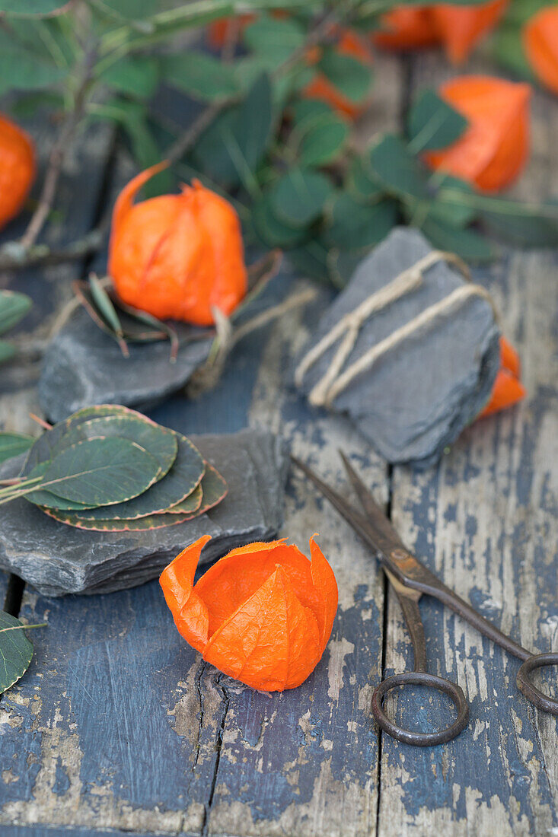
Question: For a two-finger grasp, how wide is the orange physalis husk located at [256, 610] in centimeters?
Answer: 5.2 centimeters

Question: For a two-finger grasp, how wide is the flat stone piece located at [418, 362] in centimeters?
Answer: 7.4 centimeters

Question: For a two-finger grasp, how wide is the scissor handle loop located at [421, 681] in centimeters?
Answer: 2.9 centimeters

